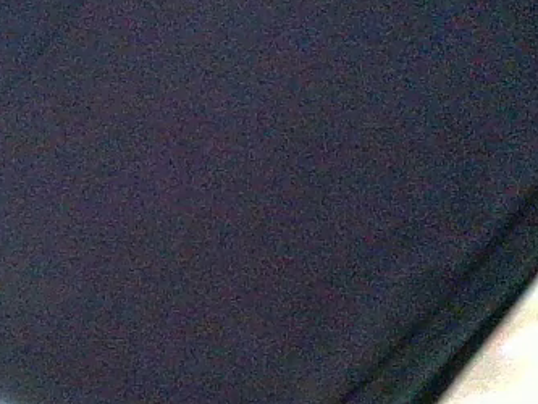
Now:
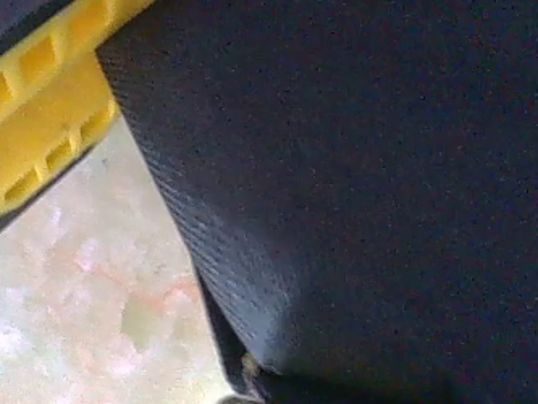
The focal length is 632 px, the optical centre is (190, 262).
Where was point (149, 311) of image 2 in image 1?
out of view
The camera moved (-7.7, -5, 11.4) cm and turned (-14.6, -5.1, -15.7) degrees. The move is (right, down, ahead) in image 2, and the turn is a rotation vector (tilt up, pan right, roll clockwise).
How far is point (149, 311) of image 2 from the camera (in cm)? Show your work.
Match in image 1: out of view, so can't triangulate
Estimated depth ≈ 21.4 cm
